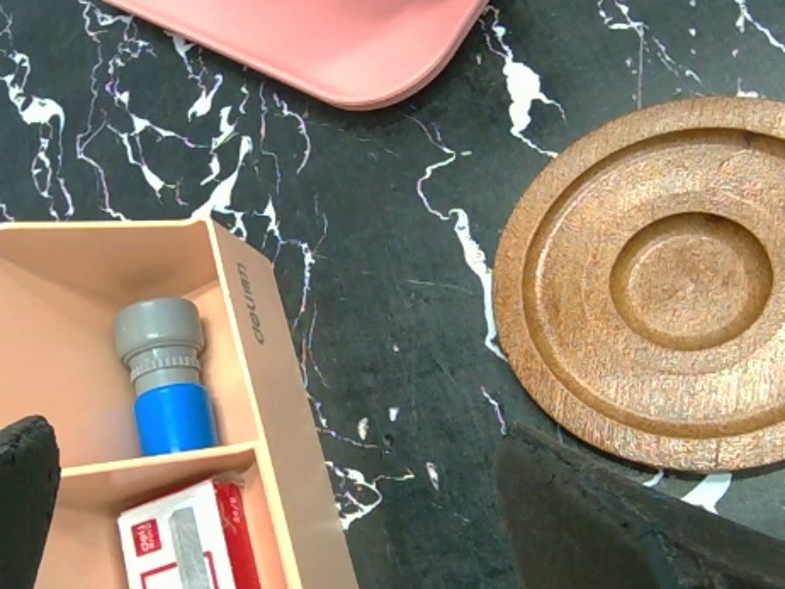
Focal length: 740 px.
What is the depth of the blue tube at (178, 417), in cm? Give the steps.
Real size ≈ 2.6 cm
Opposite edges: (138, 424), (211, 412)
Apparent size = √((211 - 138)² + (424 - 412)²) = 74 px
Distance = focal length × real size / apparent size = 740 × 2.6 / 74 = 26.0 cm
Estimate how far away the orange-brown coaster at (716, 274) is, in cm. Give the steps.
Real size ≈ 10.6 cm
Opposite edges: (717, 99), (717, 469)
Apparent size = 469 - 99 = 370 px
Distance = focal length × real size / apparent size = 740 × 10.6 / 370 = 21.2 cm
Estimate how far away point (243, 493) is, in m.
0.233
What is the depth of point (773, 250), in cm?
19.8
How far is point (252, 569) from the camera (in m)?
0.224
